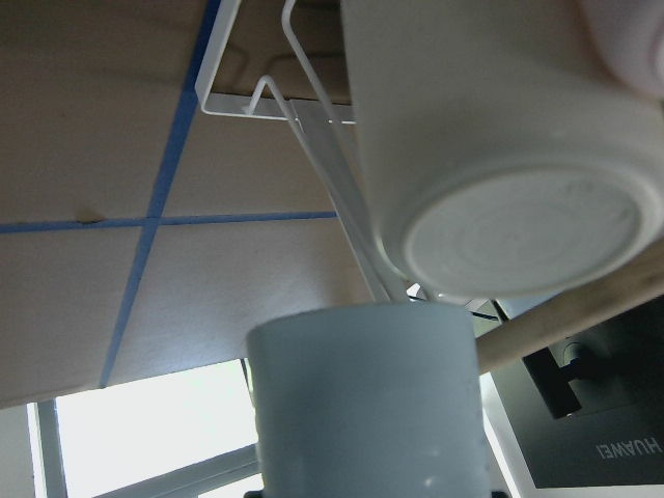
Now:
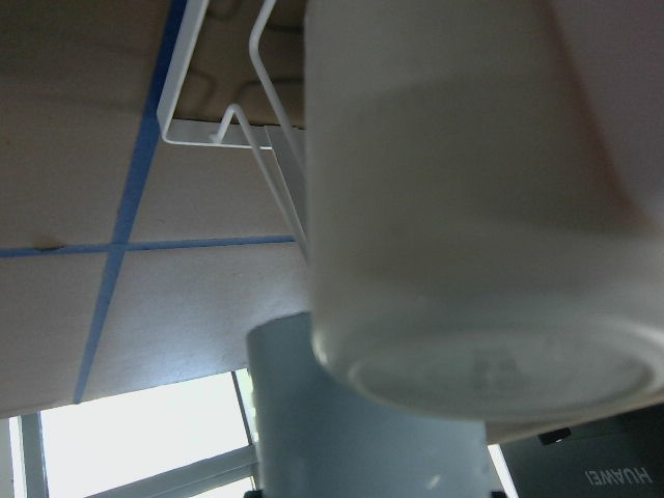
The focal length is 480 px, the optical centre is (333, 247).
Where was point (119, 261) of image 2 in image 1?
[152, 237]
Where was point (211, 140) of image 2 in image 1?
[243, 112]
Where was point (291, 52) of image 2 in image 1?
[317, 26]
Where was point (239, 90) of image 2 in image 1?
[268, 65]
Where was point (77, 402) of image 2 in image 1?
[102, 386]
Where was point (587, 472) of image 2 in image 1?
[599, 446]
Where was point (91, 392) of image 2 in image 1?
[116, 376]
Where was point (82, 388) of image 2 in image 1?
[108, 371]
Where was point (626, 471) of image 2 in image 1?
[636, 442]
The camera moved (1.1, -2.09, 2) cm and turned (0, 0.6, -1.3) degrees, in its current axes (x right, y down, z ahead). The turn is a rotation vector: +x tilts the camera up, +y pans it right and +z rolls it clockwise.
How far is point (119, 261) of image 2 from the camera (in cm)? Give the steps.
In image 1: (152, 237)
Lens distortion: small
Corrected for the turn = (152, 237) rotated by (0, -0.6, 1.3) degrees = (147, 233)
Disparity in x = 147 − 119 = 28 px
Pixels from centre = 147 − 333 = -186 px
Depth = (focal length × move right − pixels from centre × move ahead) ÷ disparity = (480 × 1.1 − (-186) × 2) ÷ 28 = (528 − (-372)) ÷ 28 = 900 ÷ 28 = 32.1 cm
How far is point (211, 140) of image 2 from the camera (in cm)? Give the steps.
In image 1: (243, 112)
Lens distortion: small
Corrected for the turn = (243, 112) rotated by (0, -0.6, 1.3) degrees = (241, 110)
Disparity in x = 241 − 211 = 30 px
Pixels from centre = 241 − 333 = -92 px
Depth = (focal length × move right − pixels from centre × move ahead) ÷ disparity = (480 × 1.1 − (-92) × 2) ÷ 30 = (528 − (-184)) ÷ 30 = 712 ÷ 30 = 23.7 cm
